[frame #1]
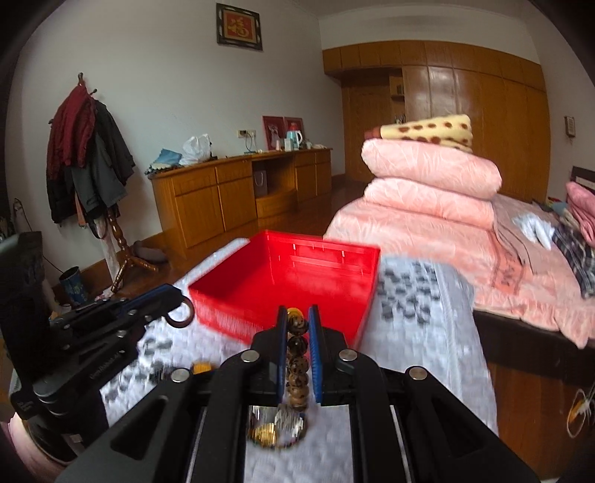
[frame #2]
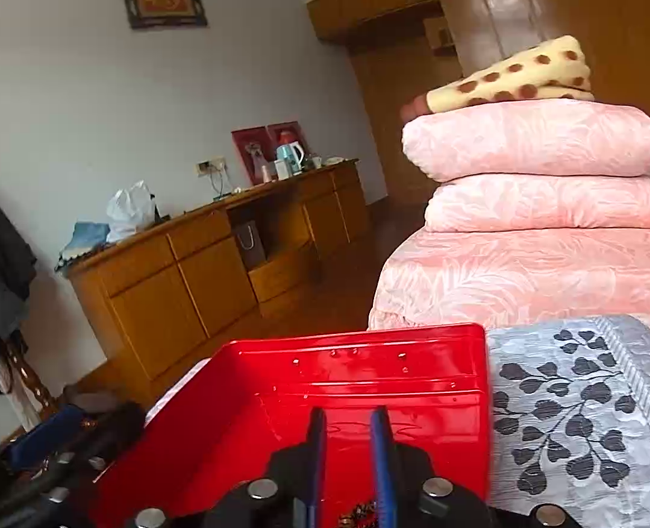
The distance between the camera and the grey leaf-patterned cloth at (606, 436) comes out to 18 centimetres.
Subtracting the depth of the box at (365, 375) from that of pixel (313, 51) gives 305 centimetres.
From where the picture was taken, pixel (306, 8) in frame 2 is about 330 centimetres away.
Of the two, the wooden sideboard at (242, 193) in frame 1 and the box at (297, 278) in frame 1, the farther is the wooden sideboard.
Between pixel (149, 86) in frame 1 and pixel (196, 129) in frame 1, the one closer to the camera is pixel (149, 86) in frame 1.
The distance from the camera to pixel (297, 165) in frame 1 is 239 centimetres.
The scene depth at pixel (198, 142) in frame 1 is 152 centimetres.
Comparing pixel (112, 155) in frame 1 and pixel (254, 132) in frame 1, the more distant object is pixel (254, 132) in frame 1.
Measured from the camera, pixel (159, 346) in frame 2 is 153 centimetres away.
